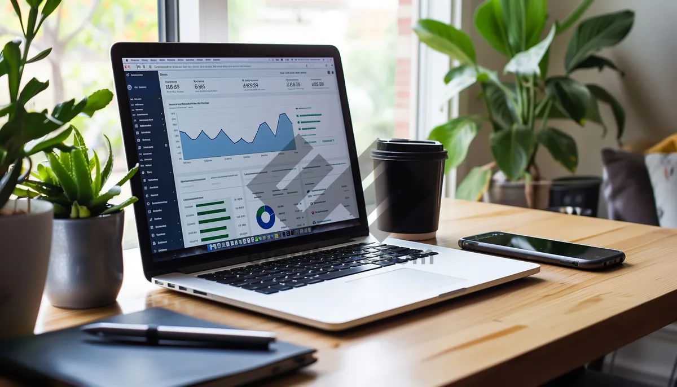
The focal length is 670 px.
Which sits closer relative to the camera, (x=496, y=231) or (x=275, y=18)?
(x=496, y=231)

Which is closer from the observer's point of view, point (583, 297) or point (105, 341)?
point (105, 341)

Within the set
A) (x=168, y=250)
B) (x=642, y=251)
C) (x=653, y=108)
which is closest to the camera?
(x=168, y=250)

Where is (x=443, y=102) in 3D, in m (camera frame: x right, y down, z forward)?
(0.33, -0.29, 2.12)

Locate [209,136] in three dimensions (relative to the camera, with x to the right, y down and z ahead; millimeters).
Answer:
(-173, -77, 894)

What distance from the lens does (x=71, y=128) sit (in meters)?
0.66

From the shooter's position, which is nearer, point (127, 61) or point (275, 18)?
point (127, 61)

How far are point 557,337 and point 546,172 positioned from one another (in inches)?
81.8

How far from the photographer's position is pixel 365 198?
148cm

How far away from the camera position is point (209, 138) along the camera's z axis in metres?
0.89

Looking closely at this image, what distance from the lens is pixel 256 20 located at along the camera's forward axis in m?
1.74

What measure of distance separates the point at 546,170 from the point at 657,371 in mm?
837

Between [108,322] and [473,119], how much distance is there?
5.54 feet

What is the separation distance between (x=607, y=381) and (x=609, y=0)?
1.69 metres

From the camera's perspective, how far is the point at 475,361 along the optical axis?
0.58 metres

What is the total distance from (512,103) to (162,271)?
164 centimetres

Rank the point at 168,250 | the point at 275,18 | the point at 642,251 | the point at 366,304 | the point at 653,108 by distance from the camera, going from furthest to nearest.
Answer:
1. the point at 653,108
2. the point at 275,18
3. the point at 642,251
4. the point at 168,250
5. the point at 366,304

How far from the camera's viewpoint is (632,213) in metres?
1.97

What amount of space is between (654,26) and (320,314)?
209 centimetres

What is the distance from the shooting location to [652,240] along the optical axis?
1123mm

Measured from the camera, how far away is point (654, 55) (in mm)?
2312

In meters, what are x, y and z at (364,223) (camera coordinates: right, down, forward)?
(0.04, 0.05, 1.06)

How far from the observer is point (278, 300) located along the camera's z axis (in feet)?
2.33
